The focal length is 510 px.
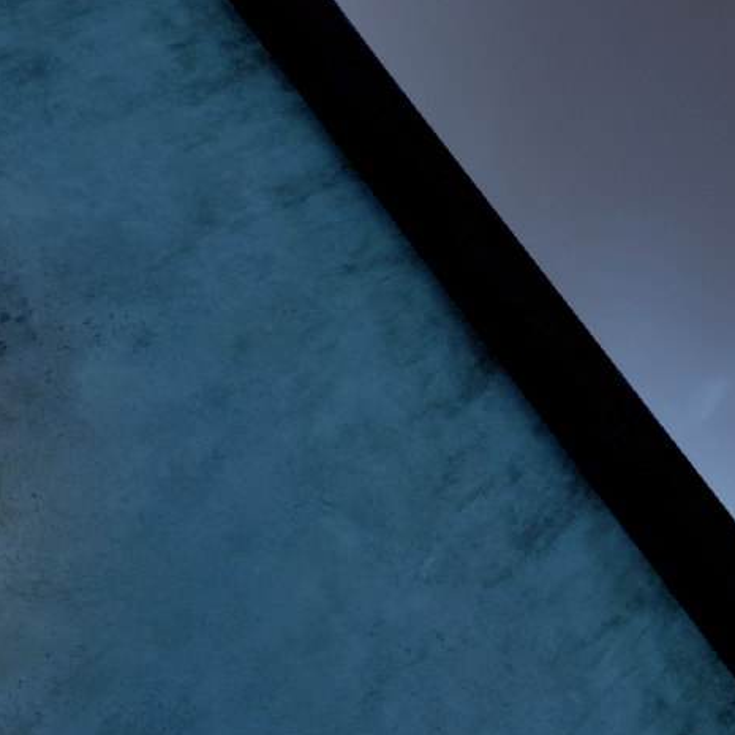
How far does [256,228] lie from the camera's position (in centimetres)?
151

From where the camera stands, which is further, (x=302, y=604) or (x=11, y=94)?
(x=11, y=94)

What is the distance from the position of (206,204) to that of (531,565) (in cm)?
139

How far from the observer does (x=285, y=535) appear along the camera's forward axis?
1.29 meters

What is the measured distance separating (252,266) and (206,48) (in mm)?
779

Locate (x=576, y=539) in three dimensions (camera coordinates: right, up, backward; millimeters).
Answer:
(600, -496, -1439)

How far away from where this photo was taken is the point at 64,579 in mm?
1173

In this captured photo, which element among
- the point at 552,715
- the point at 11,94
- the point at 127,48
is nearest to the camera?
the point at 552,715

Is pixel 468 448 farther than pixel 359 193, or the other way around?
pixel 359 193

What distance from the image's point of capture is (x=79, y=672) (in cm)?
113

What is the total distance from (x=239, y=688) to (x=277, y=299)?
0.99 metres

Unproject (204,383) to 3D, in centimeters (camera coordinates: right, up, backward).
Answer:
(-43, -4, -136)

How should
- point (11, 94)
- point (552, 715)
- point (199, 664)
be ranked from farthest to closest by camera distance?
point (11, 94) → point (552, 715) → point (199, 664)

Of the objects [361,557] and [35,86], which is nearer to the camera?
[361,557]

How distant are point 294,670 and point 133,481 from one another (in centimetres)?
61

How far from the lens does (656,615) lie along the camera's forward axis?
142cm

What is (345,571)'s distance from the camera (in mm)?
1295

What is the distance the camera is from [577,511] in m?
1.46

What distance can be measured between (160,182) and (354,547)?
117 cm

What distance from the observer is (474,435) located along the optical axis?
1466 millimetres

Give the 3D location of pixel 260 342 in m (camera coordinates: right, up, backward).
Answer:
(-0.30, 0.07, -1.42)

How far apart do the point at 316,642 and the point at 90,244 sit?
3.96 feet

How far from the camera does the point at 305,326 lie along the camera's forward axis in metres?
1.46
